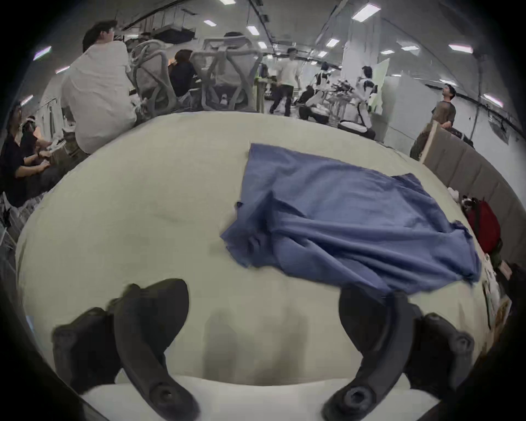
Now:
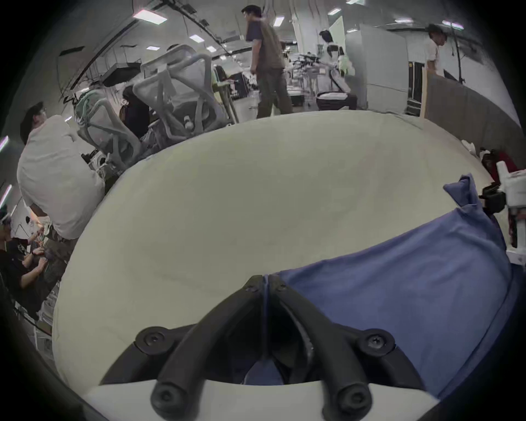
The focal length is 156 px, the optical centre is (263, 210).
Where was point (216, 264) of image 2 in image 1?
[237, 163]
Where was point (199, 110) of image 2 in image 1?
[236, 93]
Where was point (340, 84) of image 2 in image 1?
[364, 118]
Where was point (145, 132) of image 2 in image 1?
[183, 94]
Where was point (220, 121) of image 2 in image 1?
[249, 109]
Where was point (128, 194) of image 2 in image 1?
[163, 129]
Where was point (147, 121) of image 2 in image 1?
[188, 85]
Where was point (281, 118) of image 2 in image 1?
[301, 121]
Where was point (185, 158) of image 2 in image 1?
[220, 120]
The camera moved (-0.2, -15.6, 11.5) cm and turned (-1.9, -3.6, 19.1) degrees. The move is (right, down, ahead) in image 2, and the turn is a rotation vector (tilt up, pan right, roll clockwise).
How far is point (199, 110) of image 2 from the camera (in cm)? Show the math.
Same point in image 1: (236, 93)
Lens distortion: too large to triangulate
Estimated depth ≈ 85.9 cm
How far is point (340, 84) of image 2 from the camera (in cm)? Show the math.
Same point in image 1: (364, 118)
Lens distortion: too large to triangulate
Estimated depth ≈ 185.8 cm
